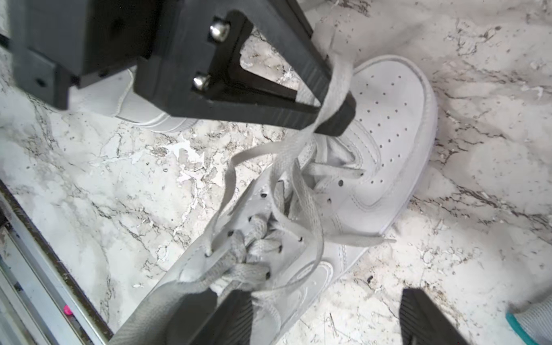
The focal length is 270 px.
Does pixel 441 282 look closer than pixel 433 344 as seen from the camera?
No

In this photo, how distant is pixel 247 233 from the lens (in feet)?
0.48

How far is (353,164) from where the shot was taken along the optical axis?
6.56 inches

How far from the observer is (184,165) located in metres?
0.29

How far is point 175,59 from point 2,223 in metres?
0.38

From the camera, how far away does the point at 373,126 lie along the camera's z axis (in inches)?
6.56

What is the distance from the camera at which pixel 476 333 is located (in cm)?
18.7

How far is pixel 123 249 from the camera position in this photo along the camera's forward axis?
12.03 inches

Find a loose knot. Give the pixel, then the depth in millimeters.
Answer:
(247, 244), 146 millimeters

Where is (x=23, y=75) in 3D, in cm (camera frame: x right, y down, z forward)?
(-6.9, -2.6, 8.6)

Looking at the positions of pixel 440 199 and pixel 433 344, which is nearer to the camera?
pixel 433 344

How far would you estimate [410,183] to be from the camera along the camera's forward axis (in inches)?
6.48

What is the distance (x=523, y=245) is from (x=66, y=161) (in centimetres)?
44.7

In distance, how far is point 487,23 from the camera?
0.634ft

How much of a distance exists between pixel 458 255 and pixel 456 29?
0.17 m

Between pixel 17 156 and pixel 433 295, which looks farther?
pixel 17 156

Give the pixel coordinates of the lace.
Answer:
(290, 152)

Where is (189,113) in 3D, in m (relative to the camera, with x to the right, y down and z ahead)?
(-0.032, -0.022, 0.109)

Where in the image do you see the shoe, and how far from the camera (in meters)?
(382, 147), 0.165 meters

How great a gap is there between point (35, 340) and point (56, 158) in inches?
6.88
